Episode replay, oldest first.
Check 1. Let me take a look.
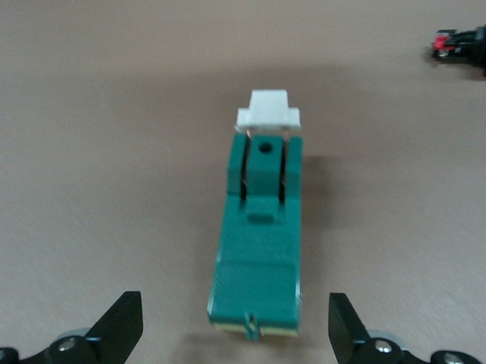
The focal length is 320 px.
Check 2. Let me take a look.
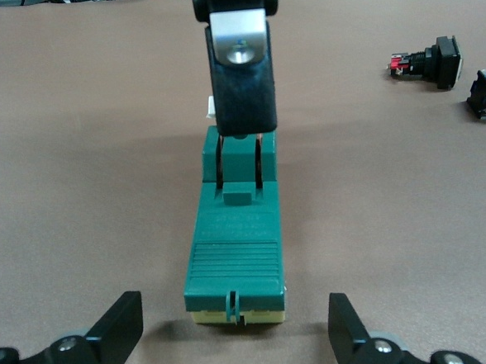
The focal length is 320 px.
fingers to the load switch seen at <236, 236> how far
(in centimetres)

Approx. 4.1 centimetres.

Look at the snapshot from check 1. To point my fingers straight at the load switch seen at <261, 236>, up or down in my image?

Up.

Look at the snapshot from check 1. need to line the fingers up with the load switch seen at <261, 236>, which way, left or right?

Right.

